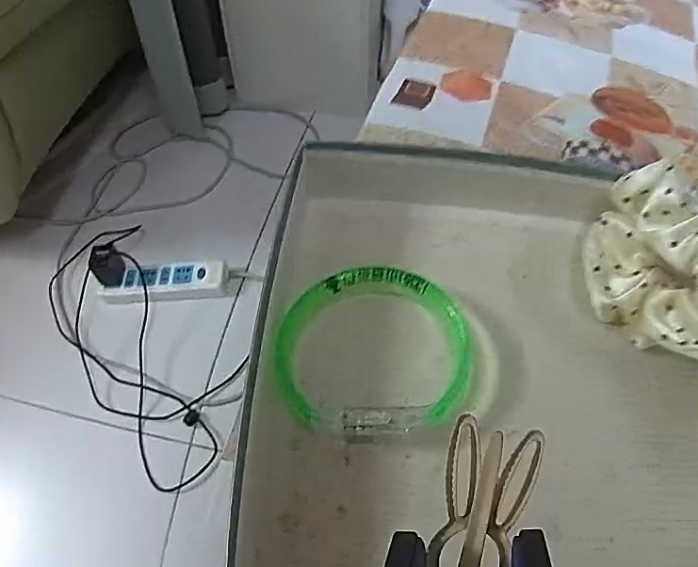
(1) Looking at this photo, is the surface at (494, 57) farther from the camera than the surface at (179, 345)?
Solution: no
(2) closer to camera: the surface at (594, 479) or the surface at (562, 80)?
Solution: surface at (594, 479)
(3) Estimate the distance from the camera to the surface at (580, 78). Use inches. Leave out the unit.
Solution: 13.2
(4) Depth to the surface at (98, 405), please. Use inches. Leave out the unit.
Solution: 33.0
